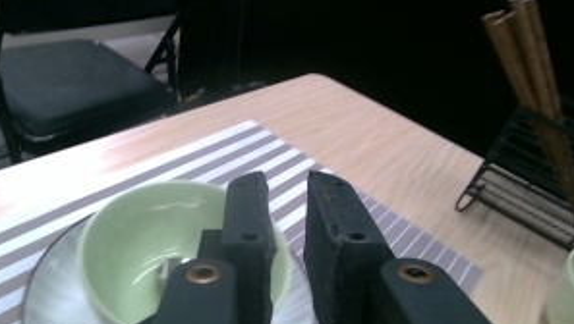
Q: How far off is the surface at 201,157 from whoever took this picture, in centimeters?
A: 43.4 centimeters
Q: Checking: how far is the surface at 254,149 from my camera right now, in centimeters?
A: 46.9 centimeters
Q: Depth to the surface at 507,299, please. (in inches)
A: 14.9 inches
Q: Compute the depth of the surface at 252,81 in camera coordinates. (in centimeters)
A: 164.7 centimeters
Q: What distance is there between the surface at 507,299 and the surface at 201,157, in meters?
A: 0.313 meters
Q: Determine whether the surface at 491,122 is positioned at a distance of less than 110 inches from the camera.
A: yes
